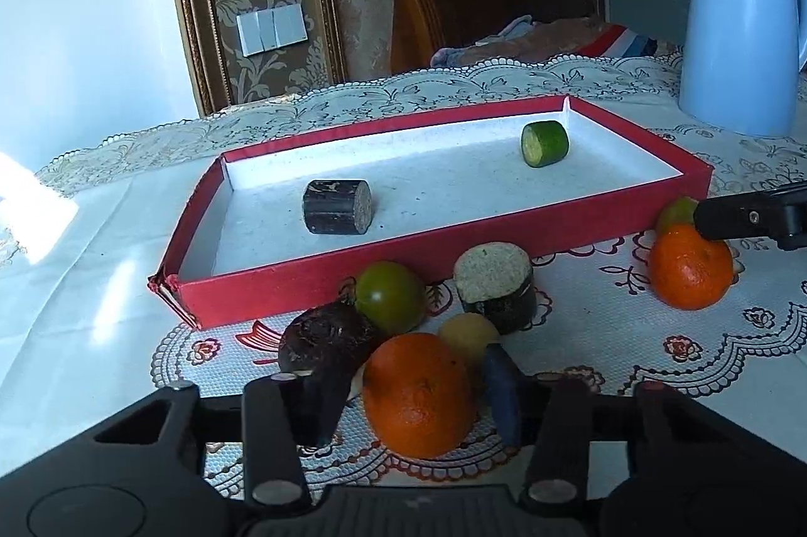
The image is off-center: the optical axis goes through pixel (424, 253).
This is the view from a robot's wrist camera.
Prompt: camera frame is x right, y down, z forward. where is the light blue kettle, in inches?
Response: 13.6, -9.7, 13.4

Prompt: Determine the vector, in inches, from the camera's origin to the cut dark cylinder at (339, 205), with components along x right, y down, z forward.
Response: -1.7, -0.8, 10.7

